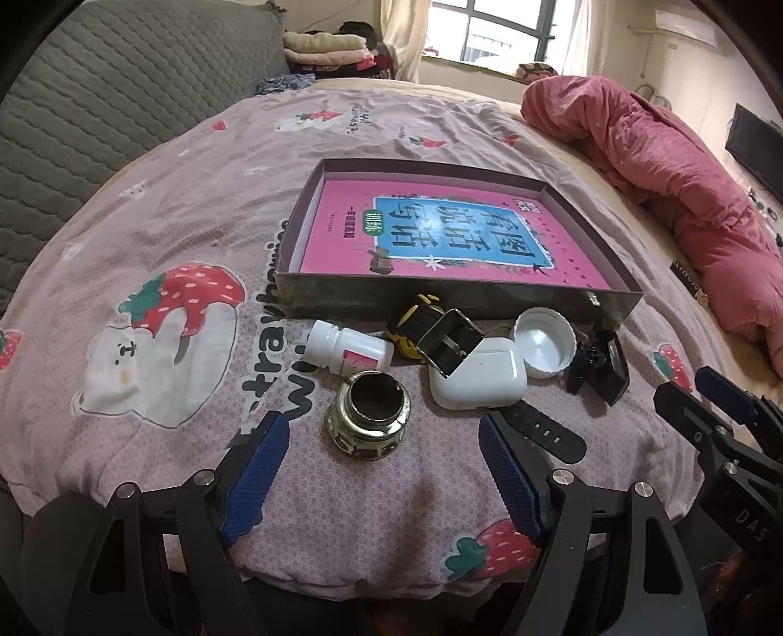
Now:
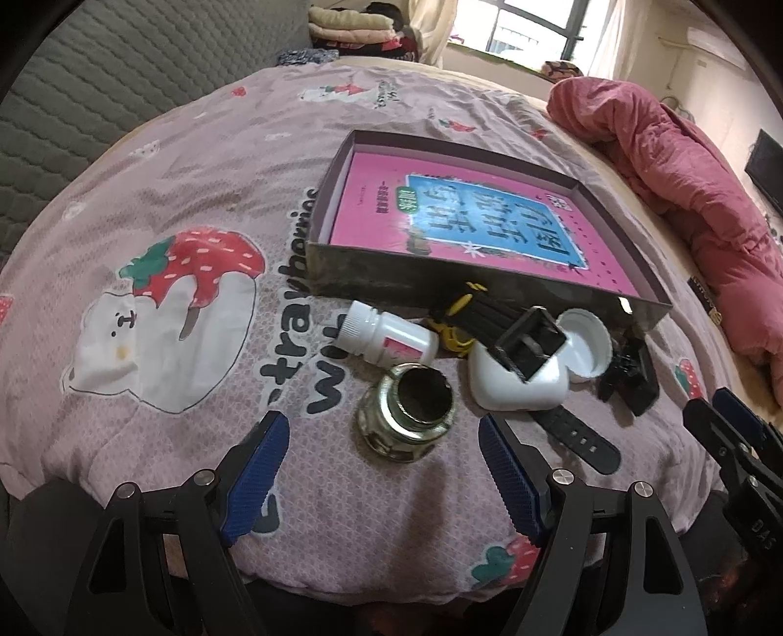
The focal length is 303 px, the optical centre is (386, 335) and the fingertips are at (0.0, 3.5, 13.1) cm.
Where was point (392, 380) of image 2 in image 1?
[348, 385]
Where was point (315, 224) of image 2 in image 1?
[284, 255]
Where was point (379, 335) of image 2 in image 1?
[339, 349]
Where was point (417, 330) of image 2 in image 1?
[373, 342]
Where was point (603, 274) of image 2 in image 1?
[571, 271]
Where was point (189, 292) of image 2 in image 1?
[180, 323]
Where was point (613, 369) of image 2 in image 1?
[580, 361]
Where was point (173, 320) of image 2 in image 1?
[168, 348]
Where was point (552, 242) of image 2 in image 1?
[516, 247]
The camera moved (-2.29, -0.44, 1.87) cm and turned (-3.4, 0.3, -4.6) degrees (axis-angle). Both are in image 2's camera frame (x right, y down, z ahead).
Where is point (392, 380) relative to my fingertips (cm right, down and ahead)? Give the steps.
In image 1: (348, 385)
Lens distortion: small
With the camera's turn undone = (348, 385) rotated by (3.4, -0.3, 4.6) degrees = (344, 363)
Parallax in x = 344 − 392 = -48 px
Pixels from centre = 344 − 386 = -42 px
Depth = (focal length × move right − pixels from centre × move ahead) / parallax = (303 × (-2.29) − (-42) × 1.87) / (-48) = (-693.87 − (-78.54)) / (-48) = -615.33 / (-48) = 12.8 cm
Right of the camera = (x − centre x) × depth / focal length = (392 − 386) × 12.8 / 303 = 0.3 cm
Down from the camera = (y − centre y) × depth / focal length = (380 − 335) × 12.8 / 303 = 1.9 cm
From the fingertips = (right, down, depth) − fingertips = (0.3, 1.9, 12.8) − (0.0, 3.5, 13.1) = (0.3, -1.6, -0.3) cm
If I closed now, would that point be between the fingertips? maybe
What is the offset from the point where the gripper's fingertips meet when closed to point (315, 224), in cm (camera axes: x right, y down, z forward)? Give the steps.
In image 1: (284, 255)
Lens distortion: too large to triangulate
Depth by eye ≈ 17.2 cm
Right of the camera ≈ -4.3 cm
Down from the camera ≈ -6.7 cm
From the fingertips = (right, down, depth) − fingertips = (-4.3, -6.7, 17.2) − (0.0, 3.5, 13.1) = (-4.3, -10.2, 4.1) cm
If I closed now, would that point be between the fingertips? no
